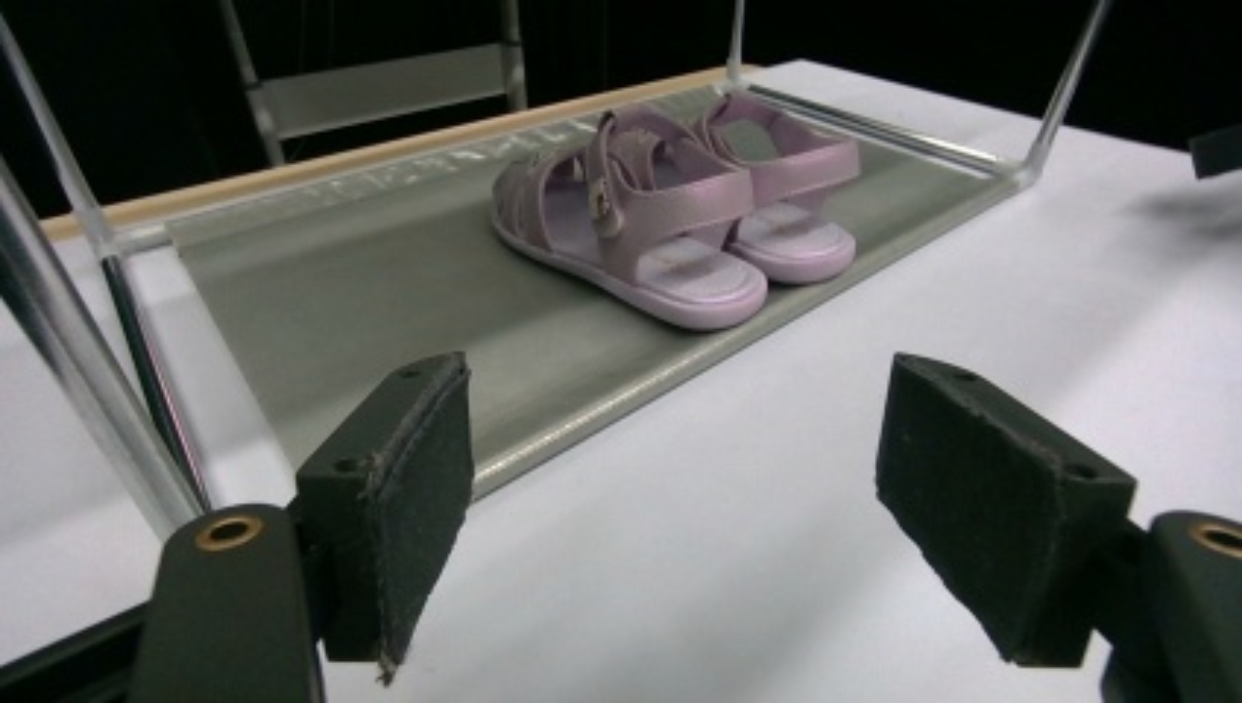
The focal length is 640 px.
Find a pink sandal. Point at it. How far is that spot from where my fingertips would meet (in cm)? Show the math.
Where the fingertips would meet: pixel (678, 388), depth: about 11.2 cm
Pink sandal: pixel (628, 232), depth: about 25.8 cm
Forward = object depth - fingertip depth = 25.8 - 11.2 = 14.6 cm
Right of the fingertips: about -0.7 cm
Down from the fingertips: about -5.4 cm
Straight-line distance = sqrt(forward^2 + right^2 + down^2) = sqrt(14.6^2 + (-0.7)^2 + (-5.4)^2) = 15.6 cm
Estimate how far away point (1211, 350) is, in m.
0.268
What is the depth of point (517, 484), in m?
0.209
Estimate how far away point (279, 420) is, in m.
0.231
